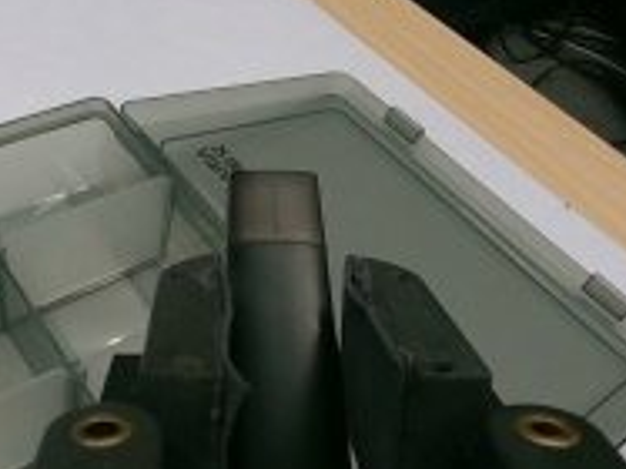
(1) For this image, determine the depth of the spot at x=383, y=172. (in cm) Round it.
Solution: 33 centimetres.
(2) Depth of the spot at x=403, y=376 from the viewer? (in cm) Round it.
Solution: Estimated at 7 centimetres.
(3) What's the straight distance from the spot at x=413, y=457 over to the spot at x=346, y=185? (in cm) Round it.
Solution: They're about 24 centimetres apart.
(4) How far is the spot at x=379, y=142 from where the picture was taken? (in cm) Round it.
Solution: Roughly 34 centimetres from the viewpoint.
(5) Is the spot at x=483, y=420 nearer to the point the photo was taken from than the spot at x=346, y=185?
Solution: Yes.
